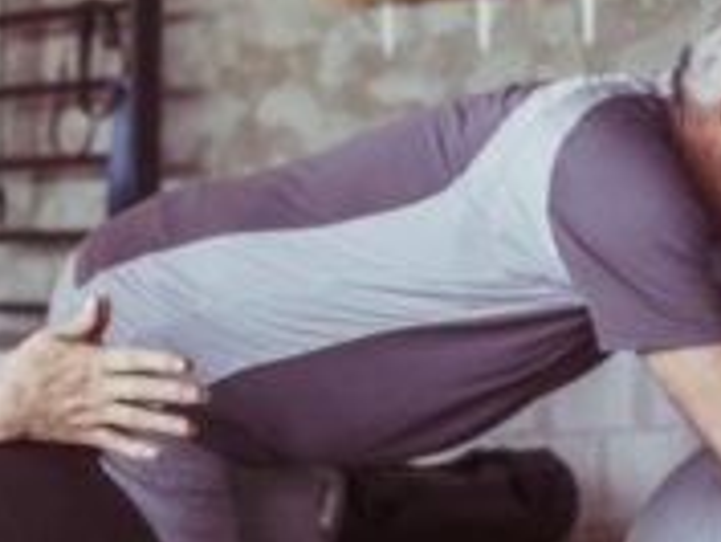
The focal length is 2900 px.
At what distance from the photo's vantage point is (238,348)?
320cm

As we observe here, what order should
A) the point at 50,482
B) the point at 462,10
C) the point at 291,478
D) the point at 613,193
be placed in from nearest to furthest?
the point at 50,482 < the point at 613,193 < the point at 291,478 < the point at 462,10

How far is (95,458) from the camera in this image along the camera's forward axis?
2.37 metres

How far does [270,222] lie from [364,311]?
0.47 feet

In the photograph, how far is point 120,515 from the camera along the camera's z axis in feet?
7.63

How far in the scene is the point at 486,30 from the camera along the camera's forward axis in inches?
269

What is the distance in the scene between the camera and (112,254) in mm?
3311

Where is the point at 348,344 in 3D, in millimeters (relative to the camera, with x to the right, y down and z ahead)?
(-14, 80, 3181)

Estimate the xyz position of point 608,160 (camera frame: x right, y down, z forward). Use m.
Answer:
(0.24, -0.11, 2.84)

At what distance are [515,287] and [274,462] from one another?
465mm

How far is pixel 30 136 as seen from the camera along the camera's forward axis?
8.01 meters

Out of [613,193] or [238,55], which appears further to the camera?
[238,55]

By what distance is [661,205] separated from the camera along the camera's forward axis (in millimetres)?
2815

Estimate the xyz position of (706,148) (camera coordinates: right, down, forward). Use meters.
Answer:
(0.35, -0.12, 2.95)

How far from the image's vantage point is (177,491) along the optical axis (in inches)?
127

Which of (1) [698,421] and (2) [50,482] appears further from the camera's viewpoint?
(1) [698,421]

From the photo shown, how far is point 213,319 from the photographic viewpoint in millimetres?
3194

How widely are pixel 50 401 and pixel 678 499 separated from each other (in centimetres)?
93

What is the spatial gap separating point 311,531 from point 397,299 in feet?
1.50

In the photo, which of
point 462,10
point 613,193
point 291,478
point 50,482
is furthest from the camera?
point 462,10

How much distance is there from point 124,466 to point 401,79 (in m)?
3.85

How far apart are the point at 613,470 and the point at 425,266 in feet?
10.6
